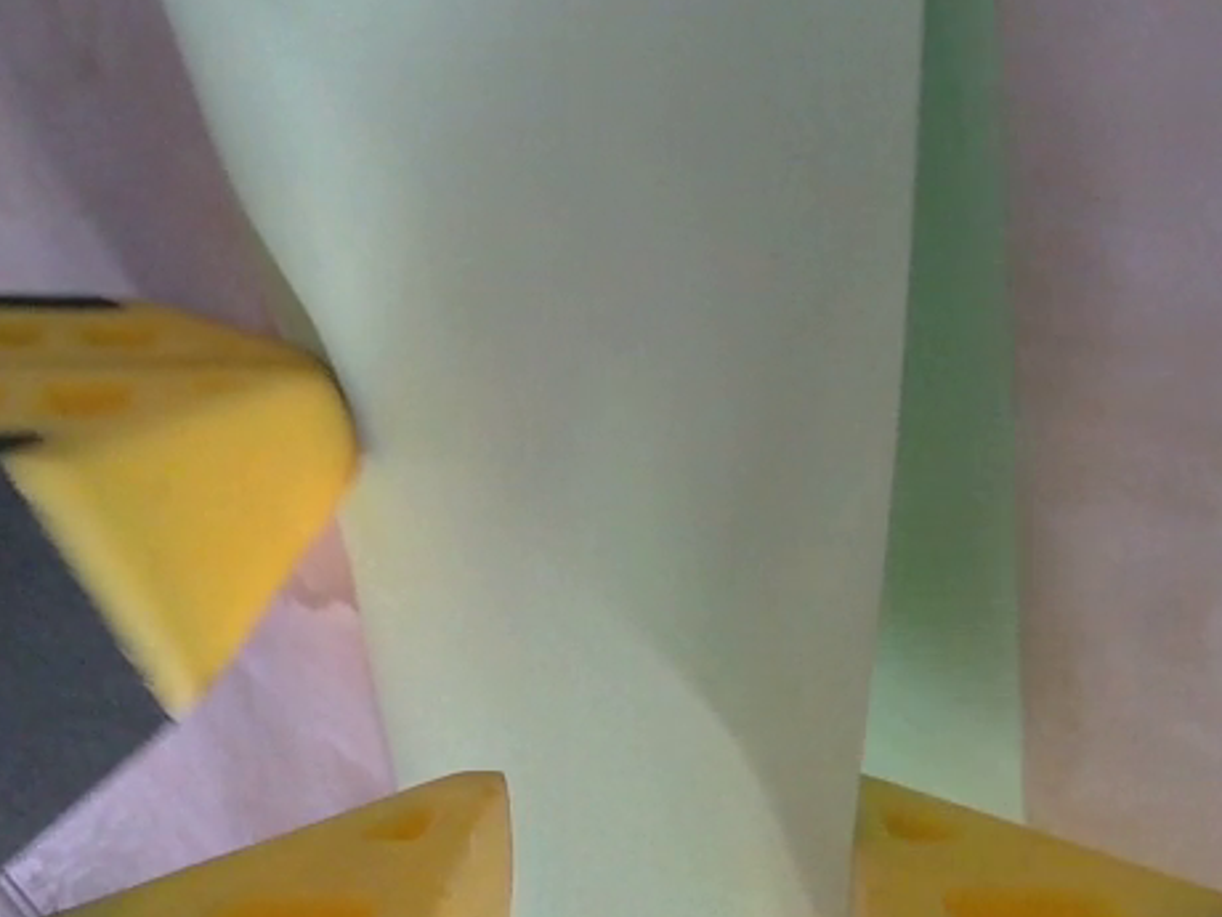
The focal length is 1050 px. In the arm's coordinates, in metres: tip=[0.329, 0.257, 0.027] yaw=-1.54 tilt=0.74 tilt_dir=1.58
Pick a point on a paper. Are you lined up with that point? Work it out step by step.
Paper: pixel (556, 54)
Where the gripper would land if it went straight down: (765, 737)
Offset right in the picture ≈ -0.025 m
Offset up in the picture ≈ 0.063 m
Picture right, in the arm's axes = (cos(yaw), sin(yaw)) = (cos(-1.54), sin(-1.54)) = (0.031, -1.000)
Picture up, in the arm's axes = (-sin(yaw), cos(yaw)) = (1.000, 0.031)
Move = offset right * picture right + offset up * picture up = -0.025 * (0.031, -1.000) + 0.063 * (1.000, 0.031) = (0.062, 0.027) m
Target = tip + move = (0.329, 0.257) + (0.062, 0.027) = (0.391, 0.284) m
Length of the move = sqrt(0.062^2 + 0.027^2) = 0.068 m
Lined up (within 0.02 m)? 0.068 >= 0.02, so no
